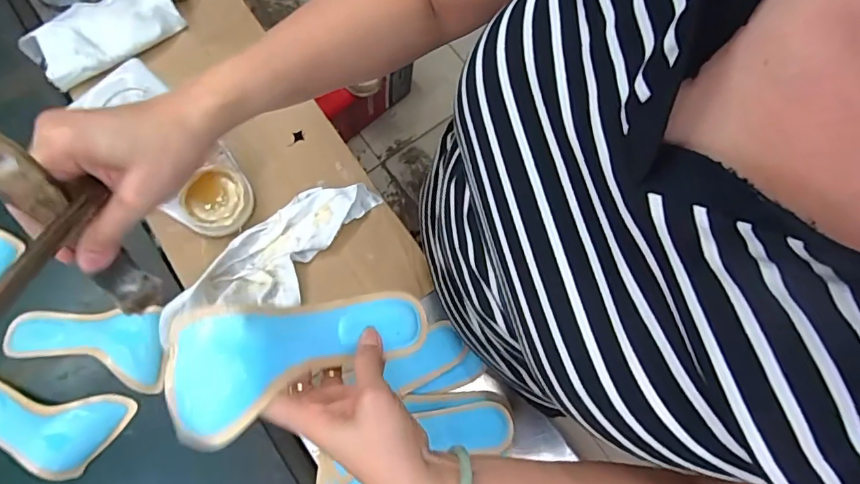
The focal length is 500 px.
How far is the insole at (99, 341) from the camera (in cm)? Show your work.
Endpoints: (3, 352), (164, 352)
Real size ≈ 18.2 cm
Apparent size = 164 - 3 = 161 px
Depth = focal length · real size / apparent size = 500 · 18.2 / 161 = 56.5 cm
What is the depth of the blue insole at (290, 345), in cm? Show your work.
Endpoints: (173, 424), (415, 299)
Real size ≈ 19.6 cm
Apparent size = √((415 - 173)² + (424 - 299)²) = 272 px
Depth = focal length · real size / apparent size = 500 · 19.6 / 272 = 36.0 cm
